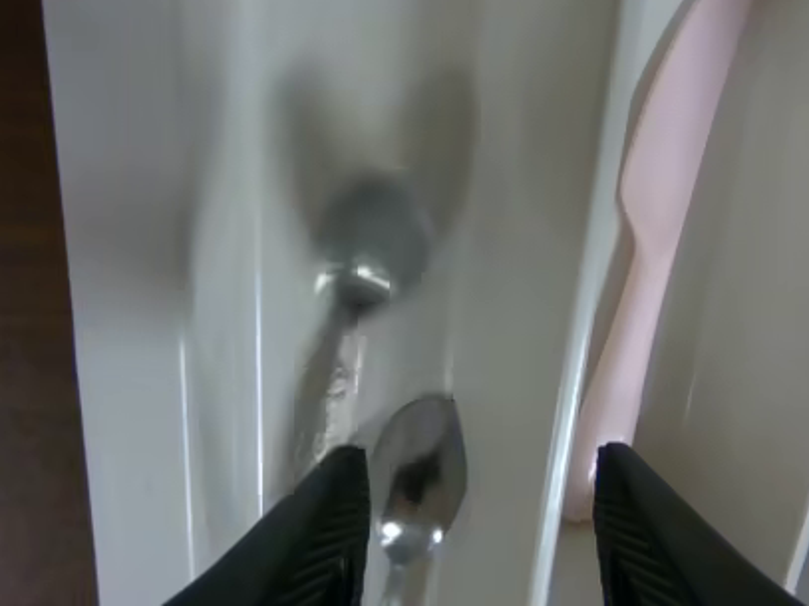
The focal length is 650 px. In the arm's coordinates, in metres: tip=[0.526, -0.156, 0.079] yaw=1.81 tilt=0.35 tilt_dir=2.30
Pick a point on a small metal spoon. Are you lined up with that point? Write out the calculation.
Small metal spoon: pixel (354, 269)
Spot straight below the gripper: (388, 291)
Error right in the image ≈ -0.009 m
Error up in the image ≈ 0.007 m
Image right, in the arm's axes = (cos(yaw), sin(yaw)) = (cos(1.81), sin(1.81)) = (-0.237, 0.972)
Image up, in the arm's axes = (-sin(yaw), cos(yaw)) = (-0.972, -0.237)
Move = error right * image right + error up * image up = -0.009 * (-0.237, 0.972) + 0.007 * (-0.972, -0.237) = (-0.005, -0.010) m
New position = tip + move = (0.526, -0.156) + (-0.005, -0.010) = (0.521, -0.166) m
Length of the move = sqrt((-0.005)^2 + (-0.010)^2) = 0.011 m
Lined up (within 0.02 m)? 0.011 < 0.02, so yes
